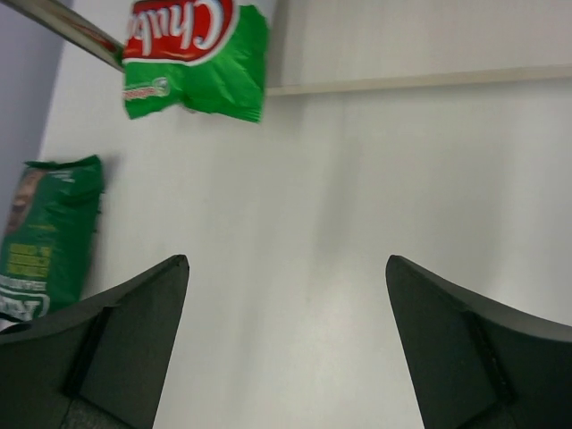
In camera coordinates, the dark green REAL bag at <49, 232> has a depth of 44.4 centimetres.
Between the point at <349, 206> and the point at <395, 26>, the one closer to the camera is the point at <395, 26>.
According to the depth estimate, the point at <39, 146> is 62.7 centimetres from the camera.
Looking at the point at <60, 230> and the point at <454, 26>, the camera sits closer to the point at <454, 26>.
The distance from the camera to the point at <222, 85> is 28.4 centimetres.
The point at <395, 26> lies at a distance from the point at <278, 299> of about 26.6 centimetres.
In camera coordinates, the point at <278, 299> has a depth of 35.7 centimetres.
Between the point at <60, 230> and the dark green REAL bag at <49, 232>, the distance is 1.2 centimetres.
